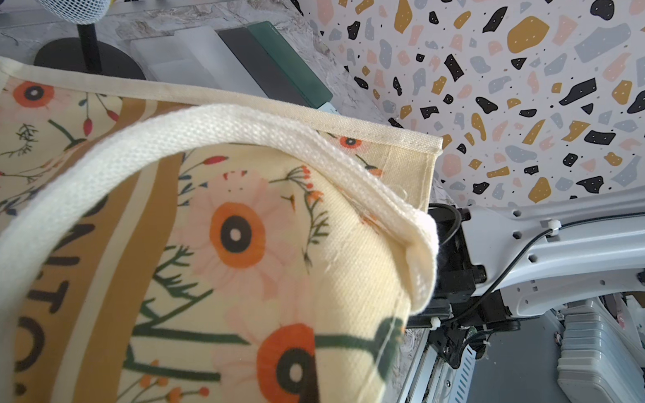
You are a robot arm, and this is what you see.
[request] If I'm looking through this camera, how far away is the marble table at column 150, row 24? Measure in centimeters. Just the number.
[reply] 47.7
[request] When you look at this photo, can you tell me which of the two, the point at column 636, row 269 or the terrazzo wall at column 546, row 58, is positioned farther away from the camera that took it?
[reply] terrazzo wall at column 546, row 58
[request] Please tell me the depth of the point at column 534, row 195 as seen from the camera. Measure in centimeters. Just the number.
[reply] 67.0
[request] whats closer to the camera the point at column 552, row 391 or the point at column 634, row 73
[reply] point at column 634, row 73
[request] What distance separates the point at column 510, row 200 from the camera? Measure in centimeters. Just the number.
[reply] 70.5
